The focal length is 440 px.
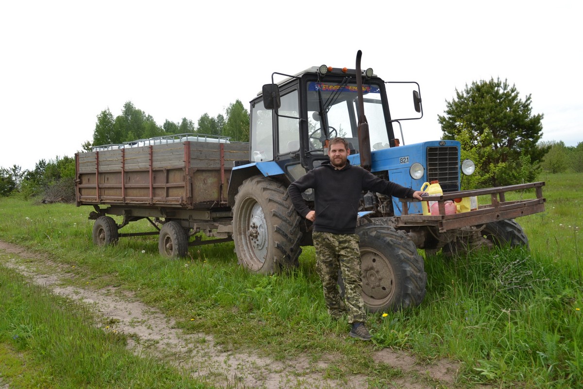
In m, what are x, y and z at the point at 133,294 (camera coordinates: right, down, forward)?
(-2.19, 1.39, 6.05)

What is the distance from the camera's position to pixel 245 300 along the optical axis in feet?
16.9

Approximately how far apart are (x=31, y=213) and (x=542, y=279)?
20008 millimetres

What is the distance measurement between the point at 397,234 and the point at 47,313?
12.4ft

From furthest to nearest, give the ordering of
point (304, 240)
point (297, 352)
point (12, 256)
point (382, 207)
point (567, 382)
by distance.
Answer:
point (12, 256) → point (304, 240) → point (382, 207) → point (297, 352) → point (567, 382)

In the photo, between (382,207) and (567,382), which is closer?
(567,382)

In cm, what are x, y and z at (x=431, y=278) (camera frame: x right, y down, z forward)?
(155, 93, 482)

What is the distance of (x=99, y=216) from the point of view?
34.6 ft

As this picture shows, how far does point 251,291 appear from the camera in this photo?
5.23 m

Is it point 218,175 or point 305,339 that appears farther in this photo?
point 218,175

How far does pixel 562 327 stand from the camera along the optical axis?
3443 mm

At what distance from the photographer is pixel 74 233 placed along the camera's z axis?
11.8 meters

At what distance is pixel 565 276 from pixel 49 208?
905 inches

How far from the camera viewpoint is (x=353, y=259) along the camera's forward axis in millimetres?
4090

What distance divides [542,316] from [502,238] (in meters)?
1.80

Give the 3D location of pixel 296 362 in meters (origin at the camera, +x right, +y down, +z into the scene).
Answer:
(0.04, 1.40, 3.63)

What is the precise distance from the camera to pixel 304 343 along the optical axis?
12.9 feet

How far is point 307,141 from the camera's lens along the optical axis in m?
5.61

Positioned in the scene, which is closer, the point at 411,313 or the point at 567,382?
the point at 567,382

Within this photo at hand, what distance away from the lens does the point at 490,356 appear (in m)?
3.33

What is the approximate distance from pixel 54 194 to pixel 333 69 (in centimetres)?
2834

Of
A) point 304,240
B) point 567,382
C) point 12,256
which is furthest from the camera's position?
point 12,256

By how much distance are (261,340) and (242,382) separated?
815 millimetres
